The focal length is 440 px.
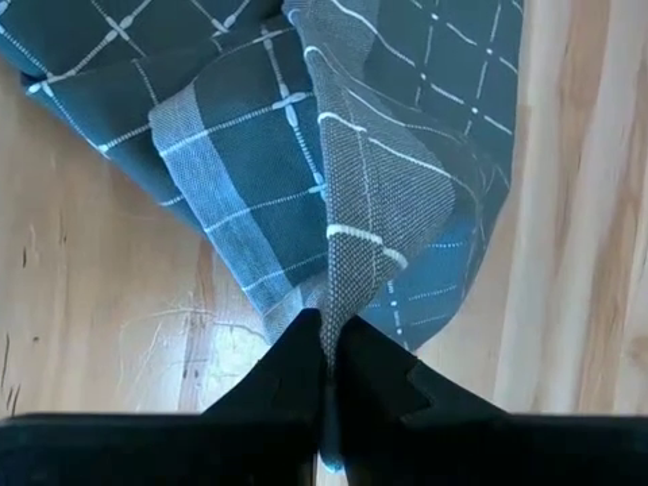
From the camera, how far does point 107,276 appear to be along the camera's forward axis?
188 mm

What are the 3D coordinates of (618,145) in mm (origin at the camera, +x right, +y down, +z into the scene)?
(179, -60, 281)

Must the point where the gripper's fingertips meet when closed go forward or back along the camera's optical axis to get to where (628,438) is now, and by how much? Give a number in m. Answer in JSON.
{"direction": "back", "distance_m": 0.073}

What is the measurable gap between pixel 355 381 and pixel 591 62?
28.0 cm

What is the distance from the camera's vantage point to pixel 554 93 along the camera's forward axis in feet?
0.866

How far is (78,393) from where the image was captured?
18.5cm

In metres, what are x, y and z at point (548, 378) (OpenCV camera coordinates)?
(0.133, 0.081, 0.270)

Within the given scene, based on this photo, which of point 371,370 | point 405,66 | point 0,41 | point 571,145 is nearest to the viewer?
point 371,370

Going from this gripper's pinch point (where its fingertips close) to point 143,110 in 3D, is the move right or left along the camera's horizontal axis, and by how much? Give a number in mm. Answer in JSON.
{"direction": "left", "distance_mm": 75}

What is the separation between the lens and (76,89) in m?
0.168

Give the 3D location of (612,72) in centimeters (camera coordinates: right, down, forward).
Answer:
(17.3, -10.3, 27.7)

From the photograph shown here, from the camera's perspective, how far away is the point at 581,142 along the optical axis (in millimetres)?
271

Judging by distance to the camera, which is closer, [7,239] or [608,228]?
[7,239]

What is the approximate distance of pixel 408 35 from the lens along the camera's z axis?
0.725 feet

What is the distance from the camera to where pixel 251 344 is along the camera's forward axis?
0.688 feet

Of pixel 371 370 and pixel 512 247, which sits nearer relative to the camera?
pixel 371 370

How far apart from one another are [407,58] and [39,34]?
6.44 inches

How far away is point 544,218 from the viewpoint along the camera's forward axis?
26.4 centimetres

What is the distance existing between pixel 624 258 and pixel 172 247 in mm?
271

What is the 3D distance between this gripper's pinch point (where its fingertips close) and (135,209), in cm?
12.4

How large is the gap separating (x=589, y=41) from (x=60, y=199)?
302mm

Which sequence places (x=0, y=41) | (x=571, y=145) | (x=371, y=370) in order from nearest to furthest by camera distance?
(x=371, y=370) < (x=0, y=41) < (x=571, y=145)

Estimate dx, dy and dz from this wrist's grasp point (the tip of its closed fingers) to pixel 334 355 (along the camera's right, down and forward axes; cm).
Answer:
(0.1, 0.2, -2.3)

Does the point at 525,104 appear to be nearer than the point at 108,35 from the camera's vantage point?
No

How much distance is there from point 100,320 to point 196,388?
5.4cm

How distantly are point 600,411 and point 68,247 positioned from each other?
1.044ft

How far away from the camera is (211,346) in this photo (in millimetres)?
204
